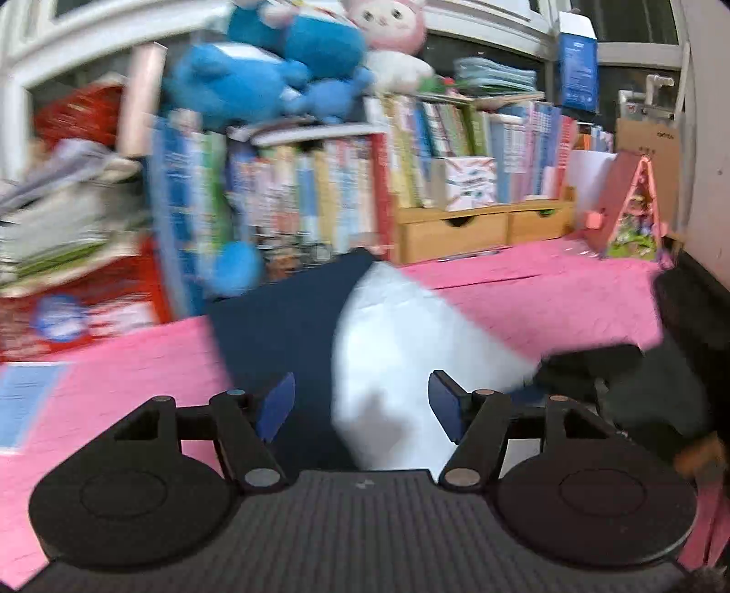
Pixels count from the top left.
### The spot at (226, 423) and the garment at (388, 342): which is further from the camera?
the garment at (388, 342)

### the depth at the spot at (350, 264) in millimetres?
365 mm

### Give me the difference in range between the pink plush toy at (388, 27) and the spot at (124, 148), the first being farther. In millimetres, please.
132 mm

### Pick the nearer of the spot at (586, 150) and the spot at (159, 311).
the spot at (159, 311)

### Any idea how far the pink plush toy at (388, 27) is from the garment at (388, 342) in millimetres?
536 mm

